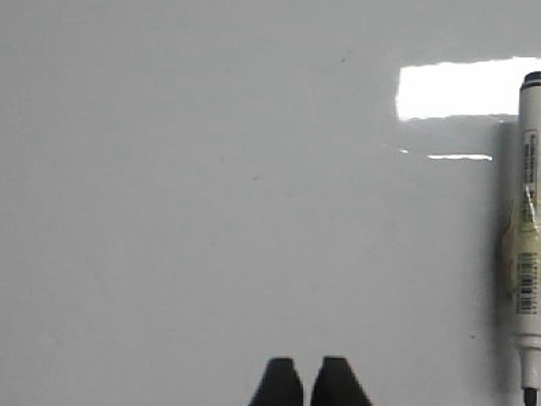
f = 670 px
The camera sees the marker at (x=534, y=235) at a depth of 10 inches.
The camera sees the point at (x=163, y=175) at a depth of 12 inches.
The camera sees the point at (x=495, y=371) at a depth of 10 inches.
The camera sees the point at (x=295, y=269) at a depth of 11 inches.
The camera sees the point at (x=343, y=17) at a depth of 12 inches.
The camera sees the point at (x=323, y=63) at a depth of 12 inches.
